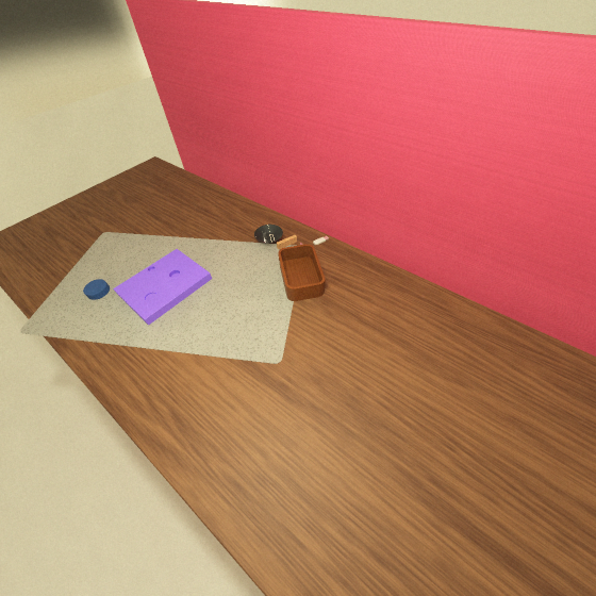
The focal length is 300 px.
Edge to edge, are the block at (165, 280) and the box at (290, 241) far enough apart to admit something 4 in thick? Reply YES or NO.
YES.
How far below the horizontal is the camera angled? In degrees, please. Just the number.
51
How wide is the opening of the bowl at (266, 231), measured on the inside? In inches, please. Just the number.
3
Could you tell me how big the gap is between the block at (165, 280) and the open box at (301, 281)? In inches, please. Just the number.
7
